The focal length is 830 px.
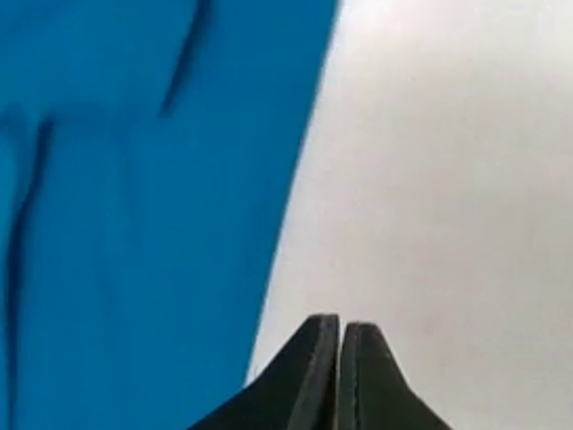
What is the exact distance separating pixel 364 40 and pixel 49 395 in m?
0.227

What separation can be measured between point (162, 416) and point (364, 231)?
0.136 m

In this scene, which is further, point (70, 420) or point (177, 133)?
point (70, 420)

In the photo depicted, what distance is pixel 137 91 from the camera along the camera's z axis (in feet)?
1.119

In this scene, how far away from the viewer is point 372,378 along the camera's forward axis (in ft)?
0.368

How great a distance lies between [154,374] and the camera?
383 mm

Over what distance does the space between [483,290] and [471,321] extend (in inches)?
0.61

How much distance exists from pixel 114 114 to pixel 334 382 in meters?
0.251

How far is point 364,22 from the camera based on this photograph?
0.312 metres

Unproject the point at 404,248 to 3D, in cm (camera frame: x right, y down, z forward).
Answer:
(4.9, 1.4, 33.5)

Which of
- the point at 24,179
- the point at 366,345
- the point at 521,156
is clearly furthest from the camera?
the point at 24,179

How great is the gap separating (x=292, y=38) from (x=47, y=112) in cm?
10.8

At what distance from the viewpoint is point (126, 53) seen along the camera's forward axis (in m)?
0.338

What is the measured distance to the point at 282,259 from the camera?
350mm

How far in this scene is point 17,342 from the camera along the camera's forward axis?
1.305ft

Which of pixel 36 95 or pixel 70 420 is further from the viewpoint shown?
pixel 70 420

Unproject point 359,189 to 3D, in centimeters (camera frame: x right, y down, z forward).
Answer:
(3.0, -1.0, 33.2)

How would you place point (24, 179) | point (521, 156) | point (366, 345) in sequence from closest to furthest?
1. point (366, 345)
2. point (521, 156)
3. point (24, 179)

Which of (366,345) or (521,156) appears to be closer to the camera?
(366,345)

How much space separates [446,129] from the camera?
316 mm

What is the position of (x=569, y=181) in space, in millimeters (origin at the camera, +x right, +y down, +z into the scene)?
(110, -13, 310)

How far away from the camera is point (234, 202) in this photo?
0.347m

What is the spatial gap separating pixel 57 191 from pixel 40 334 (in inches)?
2.84
